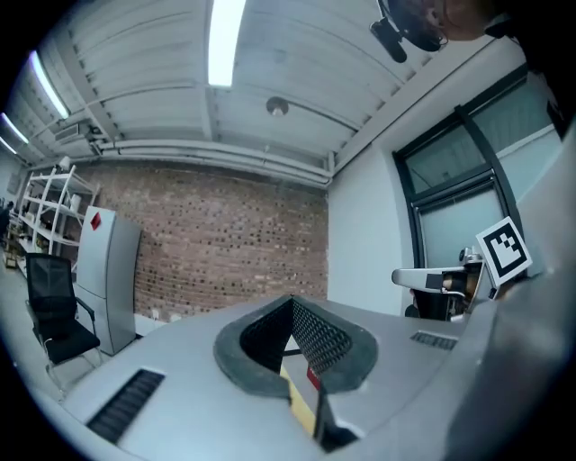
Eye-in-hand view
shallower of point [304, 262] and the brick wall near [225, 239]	the brick wall near [225, 239]
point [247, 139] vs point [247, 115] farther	point [247, 139]
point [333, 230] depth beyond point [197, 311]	0.66 metres
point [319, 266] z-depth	1.82 metres
